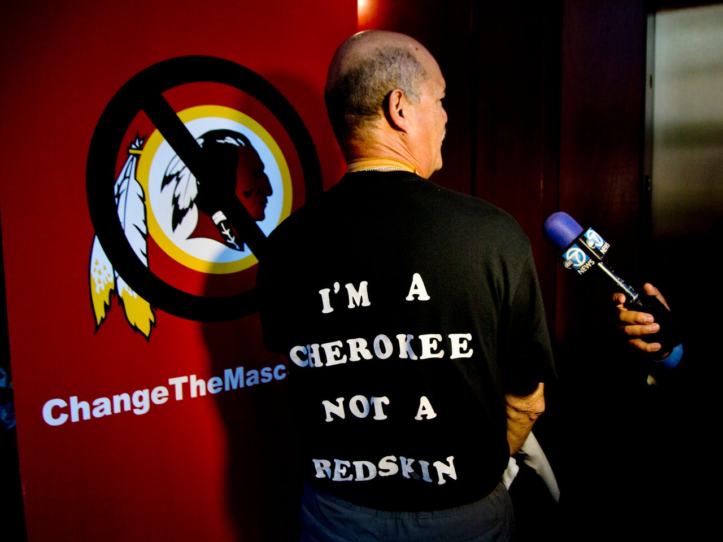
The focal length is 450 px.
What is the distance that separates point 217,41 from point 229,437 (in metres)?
1.24

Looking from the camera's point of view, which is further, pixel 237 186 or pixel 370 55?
pixel 237 186

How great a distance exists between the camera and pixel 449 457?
0.91 meters

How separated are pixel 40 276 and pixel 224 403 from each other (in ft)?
2.08

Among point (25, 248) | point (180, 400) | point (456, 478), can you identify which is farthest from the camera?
point (180, 400)

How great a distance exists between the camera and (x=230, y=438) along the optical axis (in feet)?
4.77

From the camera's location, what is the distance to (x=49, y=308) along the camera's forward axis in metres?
1.16

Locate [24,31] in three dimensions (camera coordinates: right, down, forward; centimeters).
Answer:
(-84, -60, 112)

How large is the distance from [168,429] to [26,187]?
0.77m

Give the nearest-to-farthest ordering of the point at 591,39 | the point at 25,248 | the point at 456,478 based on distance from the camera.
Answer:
the point at 456,478
the point at 25,248
the point at 591,39

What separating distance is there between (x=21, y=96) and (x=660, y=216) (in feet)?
7.27

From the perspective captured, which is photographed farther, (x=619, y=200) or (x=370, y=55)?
(x=619, y=200)

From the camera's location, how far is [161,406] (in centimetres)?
134

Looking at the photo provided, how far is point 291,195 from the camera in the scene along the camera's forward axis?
155 cm

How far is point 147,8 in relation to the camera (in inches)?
50.1

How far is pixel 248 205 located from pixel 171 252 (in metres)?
0.28

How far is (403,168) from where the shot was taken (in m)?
1.00

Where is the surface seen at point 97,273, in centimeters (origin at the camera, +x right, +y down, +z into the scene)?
(-72, 1, 122)

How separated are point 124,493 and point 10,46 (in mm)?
1208

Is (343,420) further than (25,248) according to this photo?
No

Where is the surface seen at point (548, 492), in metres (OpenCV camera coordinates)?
(0.59, 0.70, 1.42)

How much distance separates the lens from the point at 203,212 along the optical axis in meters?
1.39

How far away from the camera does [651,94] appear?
1848mm
